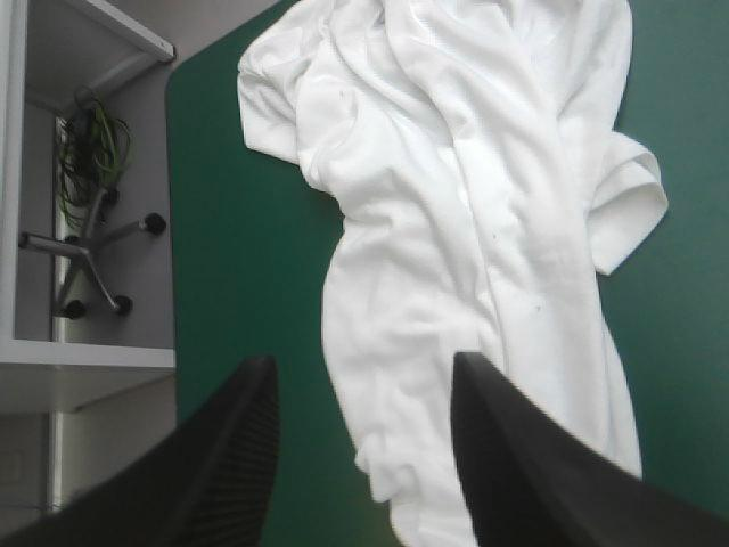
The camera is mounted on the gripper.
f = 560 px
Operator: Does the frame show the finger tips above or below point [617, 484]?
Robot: above
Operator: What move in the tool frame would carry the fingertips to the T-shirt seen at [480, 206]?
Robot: right 0.084 meters; down 0.041 meters; forward 0.274 meters
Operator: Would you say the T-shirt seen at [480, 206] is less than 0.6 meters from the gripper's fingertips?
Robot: yes
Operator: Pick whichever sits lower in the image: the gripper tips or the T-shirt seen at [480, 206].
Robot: the gripper tips
